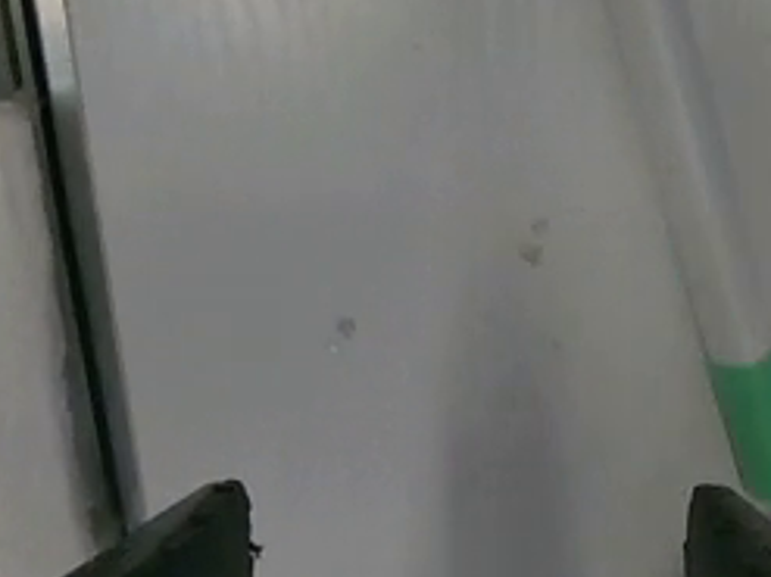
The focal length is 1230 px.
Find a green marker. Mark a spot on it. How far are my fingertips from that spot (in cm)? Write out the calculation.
Where the fingertips would meet: at (460, 507), depth ~ 14.9 cm
Green marker: at (694, 238), depth ~ 23.7 cm
Ahead = object depth - fingertip depth = 23.7 - 14.9 = 8.8 cm
Right of the fingertips ~ 4.2 cm
Down from the fingertips ~ -4.1 cm
Straight-line distance = sqrt(ahead**2 + right**2 + down**2) = sqrt(8.8**2 + 4.2**2 + (-4.1)**2) = 10.6 cm
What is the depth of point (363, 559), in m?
0.257
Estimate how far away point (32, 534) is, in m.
0.250
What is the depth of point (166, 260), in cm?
24.0
